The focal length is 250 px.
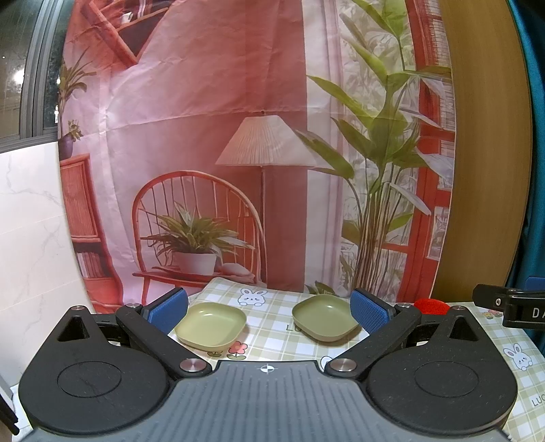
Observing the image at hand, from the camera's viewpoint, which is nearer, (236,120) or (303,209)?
(236,120)

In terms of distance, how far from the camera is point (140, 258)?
0.777m

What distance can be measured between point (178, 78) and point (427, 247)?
80.5cm

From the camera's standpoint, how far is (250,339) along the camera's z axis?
1.701 ft

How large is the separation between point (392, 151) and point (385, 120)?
79 mm

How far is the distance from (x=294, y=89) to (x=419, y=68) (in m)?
0.331

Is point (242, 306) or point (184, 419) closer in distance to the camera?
point (184, 419)

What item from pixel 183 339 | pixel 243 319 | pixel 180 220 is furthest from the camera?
pixel 180 220

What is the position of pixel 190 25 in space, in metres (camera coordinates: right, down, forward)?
(-0.204, -0.539, 0.488)

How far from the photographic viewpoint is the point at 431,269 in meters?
0.615

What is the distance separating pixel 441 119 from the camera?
1.599ft

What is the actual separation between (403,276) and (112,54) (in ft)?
3.595

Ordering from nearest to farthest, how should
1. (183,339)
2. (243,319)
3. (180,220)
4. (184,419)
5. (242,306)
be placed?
(184,419), (183,339), (243,319), (242,306), (180,220)

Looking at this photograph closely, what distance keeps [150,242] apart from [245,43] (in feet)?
2.093

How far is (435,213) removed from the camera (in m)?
0.570

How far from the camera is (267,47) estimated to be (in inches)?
19.63

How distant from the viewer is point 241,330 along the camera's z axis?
0.509 meters

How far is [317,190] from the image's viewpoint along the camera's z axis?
617mm

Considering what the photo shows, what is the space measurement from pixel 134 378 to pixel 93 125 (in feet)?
2.760

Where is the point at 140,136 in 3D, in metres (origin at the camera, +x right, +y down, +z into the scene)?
(-0.355, -0.258, 0.611)

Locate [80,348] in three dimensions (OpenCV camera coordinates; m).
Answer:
(-0.056, 0.035, 0.054)

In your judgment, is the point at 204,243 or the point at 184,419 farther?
the point at 204,243

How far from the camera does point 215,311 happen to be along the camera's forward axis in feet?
1.914
